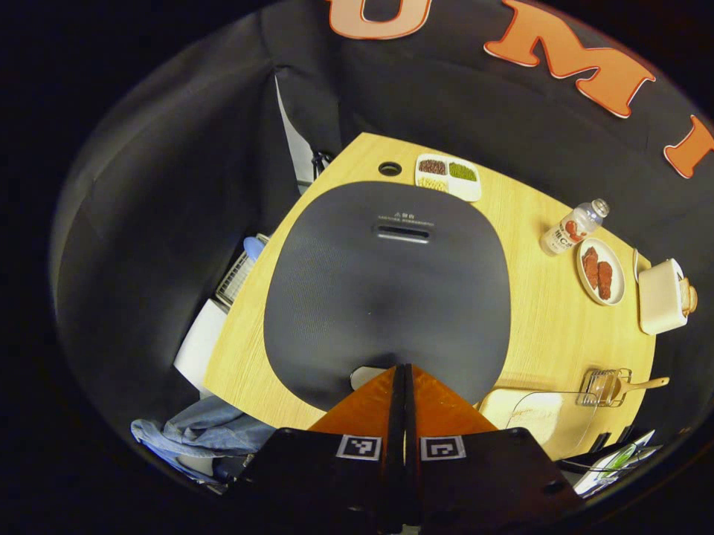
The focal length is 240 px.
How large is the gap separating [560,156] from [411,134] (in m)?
0.439

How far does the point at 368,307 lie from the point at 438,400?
0.104 m

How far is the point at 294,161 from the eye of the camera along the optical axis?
3.490ft

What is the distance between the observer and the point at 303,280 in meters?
0.199

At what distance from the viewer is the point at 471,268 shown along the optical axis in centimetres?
20.1

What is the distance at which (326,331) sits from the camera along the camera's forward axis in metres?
0.179

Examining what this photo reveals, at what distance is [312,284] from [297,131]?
0.948 m

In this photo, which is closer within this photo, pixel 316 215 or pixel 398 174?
pixel 316 215

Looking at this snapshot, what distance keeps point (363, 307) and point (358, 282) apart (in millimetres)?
25

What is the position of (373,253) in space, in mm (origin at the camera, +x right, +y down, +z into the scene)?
(15, -14, 209)

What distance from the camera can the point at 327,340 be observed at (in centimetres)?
17.5

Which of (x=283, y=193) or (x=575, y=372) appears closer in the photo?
(x=575, y=372)

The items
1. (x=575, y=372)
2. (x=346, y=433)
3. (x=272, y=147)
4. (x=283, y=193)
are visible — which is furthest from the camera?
(x=283, y=193)

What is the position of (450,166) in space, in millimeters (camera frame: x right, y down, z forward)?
(231, -304, 531)

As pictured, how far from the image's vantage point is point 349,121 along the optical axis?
731 millimetres

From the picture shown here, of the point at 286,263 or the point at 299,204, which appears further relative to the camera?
the point at 299,204

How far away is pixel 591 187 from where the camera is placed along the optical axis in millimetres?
376

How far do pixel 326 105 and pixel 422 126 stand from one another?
1.413ft

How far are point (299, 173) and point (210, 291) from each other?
800 millimetres

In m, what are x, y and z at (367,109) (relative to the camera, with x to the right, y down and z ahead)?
(0.004, -0.571, 0.603)

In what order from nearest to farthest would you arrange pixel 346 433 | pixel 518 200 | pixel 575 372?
pixel 346 433
pixel 575 372
pixel 518 200

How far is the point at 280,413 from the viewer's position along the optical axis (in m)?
0.309

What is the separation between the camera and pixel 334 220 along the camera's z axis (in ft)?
0.747
